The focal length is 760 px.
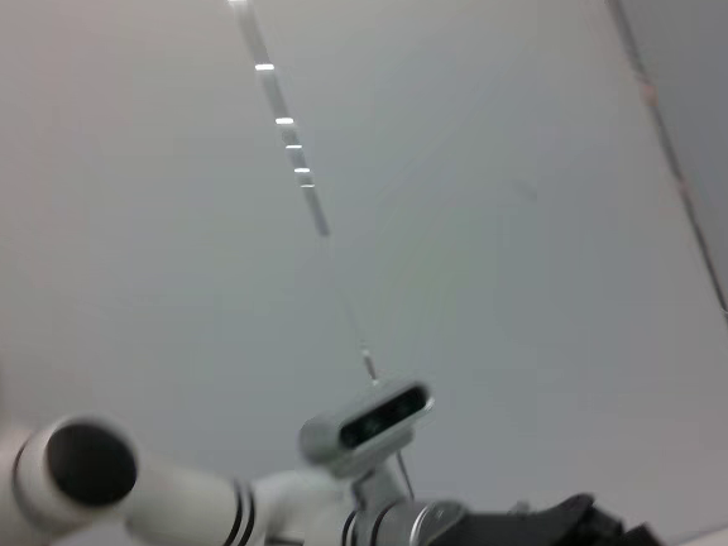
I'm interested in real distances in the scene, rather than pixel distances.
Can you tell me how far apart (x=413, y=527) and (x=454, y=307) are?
39.7cm

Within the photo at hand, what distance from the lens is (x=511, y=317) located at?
0.844 m

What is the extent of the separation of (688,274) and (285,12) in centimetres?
53.4

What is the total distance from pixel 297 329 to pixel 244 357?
63 mm

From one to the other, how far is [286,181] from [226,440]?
28.3 cm

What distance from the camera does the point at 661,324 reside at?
0.857 metres

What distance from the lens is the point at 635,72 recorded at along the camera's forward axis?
86.4cm

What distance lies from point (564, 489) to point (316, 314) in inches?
13.16

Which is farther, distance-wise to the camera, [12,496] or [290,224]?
[290,224]

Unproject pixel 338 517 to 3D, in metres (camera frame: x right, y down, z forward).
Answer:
(-0.018, 0.170, 0.536)

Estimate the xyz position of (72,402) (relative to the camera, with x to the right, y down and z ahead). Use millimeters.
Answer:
(-300, 134, 804)

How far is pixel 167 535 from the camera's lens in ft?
1.703

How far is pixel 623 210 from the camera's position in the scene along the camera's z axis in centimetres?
85.7

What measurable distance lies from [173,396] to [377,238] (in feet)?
0.895

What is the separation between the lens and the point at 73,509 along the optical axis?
456 mm

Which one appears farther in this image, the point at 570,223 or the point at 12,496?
the point at 570,223

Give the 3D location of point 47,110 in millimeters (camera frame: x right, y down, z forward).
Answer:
(-328, -168, 809)

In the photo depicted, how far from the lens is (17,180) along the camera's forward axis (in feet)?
2.641

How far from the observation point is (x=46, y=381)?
0.803 meters

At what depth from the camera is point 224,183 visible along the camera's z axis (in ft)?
2.698
